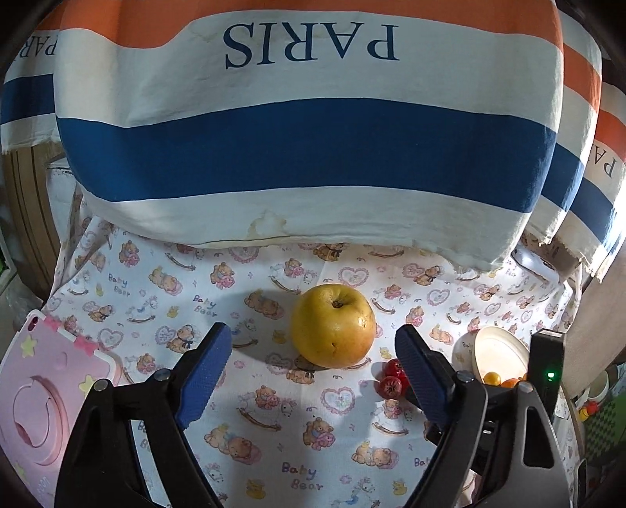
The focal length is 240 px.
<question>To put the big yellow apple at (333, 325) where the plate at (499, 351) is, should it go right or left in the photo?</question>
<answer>right</answer>
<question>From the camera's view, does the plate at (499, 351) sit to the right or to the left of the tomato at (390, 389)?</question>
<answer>right</answer>
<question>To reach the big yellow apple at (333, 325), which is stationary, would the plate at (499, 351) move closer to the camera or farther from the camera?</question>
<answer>closer</answer>
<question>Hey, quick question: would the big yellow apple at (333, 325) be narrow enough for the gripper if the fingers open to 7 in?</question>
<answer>yes</answer>
